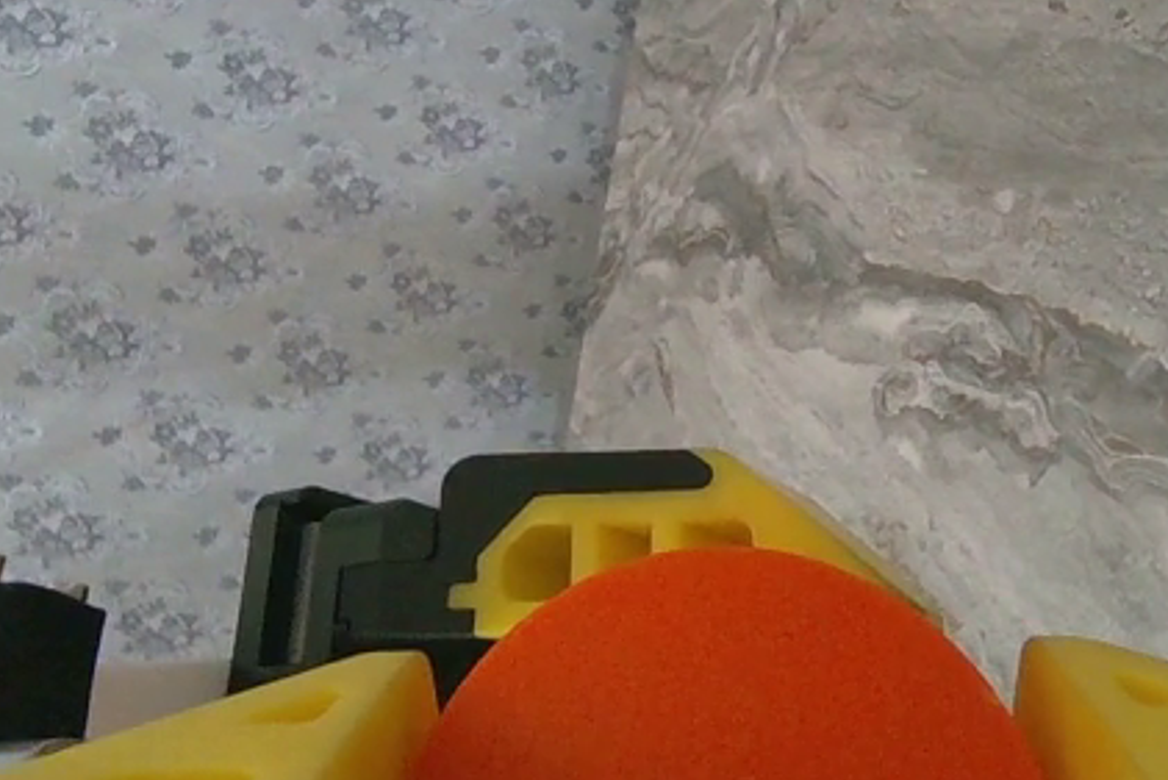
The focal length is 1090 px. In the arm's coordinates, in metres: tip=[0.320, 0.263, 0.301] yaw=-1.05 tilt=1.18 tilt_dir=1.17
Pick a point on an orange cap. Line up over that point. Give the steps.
Orange cap: at (728, 770)
Spot straight below the gripper: (726, 697)
Offset right in the picture ≈ 0.015 m
Offset up in the picture ≈ -0.005 m
Picture right, in the arm's axes = (cos(yaw), sin(yaw)) = (cos(-1.05), sin(-1.05)) = (0.498, -0.867)
Picture up, in the arm's axes = (-sin(yaw), cos(yaw)) = (0.867, 0.498)
Move = offset right * picture right + offset up * picture up = 0.015 * (0.498, -0.867) + (-0.005) * (0.867, 0.498) = (0.003, -0.015) m
Target = tip + move = (0.320, 0.263) + (0.003, -0.015) = (0.323, 0.248) m
Distance to move = sqrt(0.003^2 + (-0.015)^2) = 0.015 m
Lined up to begin with (within 0.02 m)? 0.015 < 0.02, so yes
